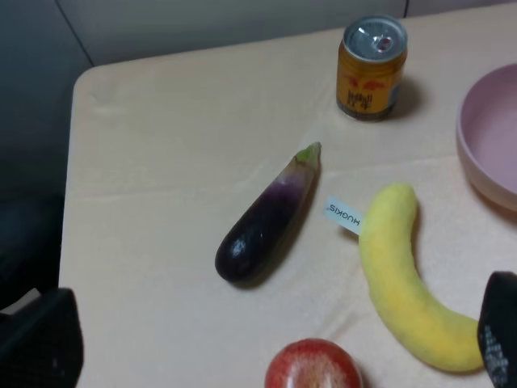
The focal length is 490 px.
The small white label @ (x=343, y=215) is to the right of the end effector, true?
Yes.

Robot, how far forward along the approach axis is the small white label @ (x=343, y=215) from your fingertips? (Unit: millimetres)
Still 272 millimetres.

